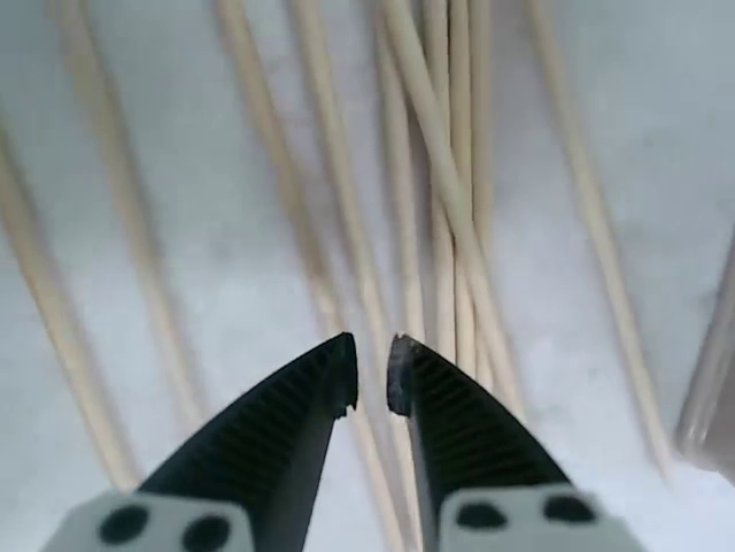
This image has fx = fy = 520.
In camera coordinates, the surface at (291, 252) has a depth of 6.2 inches.
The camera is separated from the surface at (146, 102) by 5.3 inches.
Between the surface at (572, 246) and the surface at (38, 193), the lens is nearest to the surface at (38, 193).
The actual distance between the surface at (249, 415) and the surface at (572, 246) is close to 4.9 inches.
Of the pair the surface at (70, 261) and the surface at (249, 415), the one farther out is the surface at (70, 261).
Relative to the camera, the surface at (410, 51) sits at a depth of 5.6 inches.
